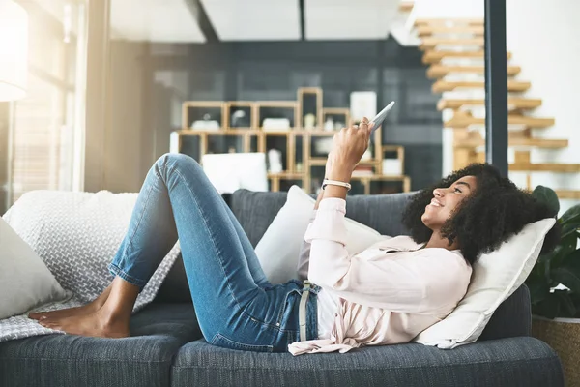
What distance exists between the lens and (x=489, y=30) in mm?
2684

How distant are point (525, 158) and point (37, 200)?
270cm

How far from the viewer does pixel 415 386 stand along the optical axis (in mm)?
1356

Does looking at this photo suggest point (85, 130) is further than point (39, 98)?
No

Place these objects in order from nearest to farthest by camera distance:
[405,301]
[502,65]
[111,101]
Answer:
[405,301]
[502,65]
[111,101]

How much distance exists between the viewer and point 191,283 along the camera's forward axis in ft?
5.18

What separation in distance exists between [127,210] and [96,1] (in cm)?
155

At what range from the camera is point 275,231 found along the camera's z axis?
204 centimetres

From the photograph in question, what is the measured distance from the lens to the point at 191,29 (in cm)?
401

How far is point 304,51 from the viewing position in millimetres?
4105

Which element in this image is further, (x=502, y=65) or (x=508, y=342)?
(x=502, y=65)

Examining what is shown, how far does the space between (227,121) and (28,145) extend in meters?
1.32

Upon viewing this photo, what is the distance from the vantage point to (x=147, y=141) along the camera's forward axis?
3896mm

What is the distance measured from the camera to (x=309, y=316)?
4.93 feet

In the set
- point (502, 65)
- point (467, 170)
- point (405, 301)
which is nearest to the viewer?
point (405, 301)

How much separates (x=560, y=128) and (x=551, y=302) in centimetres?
172

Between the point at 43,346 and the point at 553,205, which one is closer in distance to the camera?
the point at 43,346

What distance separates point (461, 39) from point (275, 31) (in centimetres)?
125

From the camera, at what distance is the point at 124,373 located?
140 centimetres

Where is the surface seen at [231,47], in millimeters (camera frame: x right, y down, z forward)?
(-408, -1014, 4059)

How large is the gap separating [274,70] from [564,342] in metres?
2.75

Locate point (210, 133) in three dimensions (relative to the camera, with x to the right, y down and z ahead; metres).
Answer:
(-0.57, -0.43, 4.13)

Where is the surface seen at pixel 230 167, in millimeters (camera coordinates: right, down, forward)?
(-280, -121, 2744)
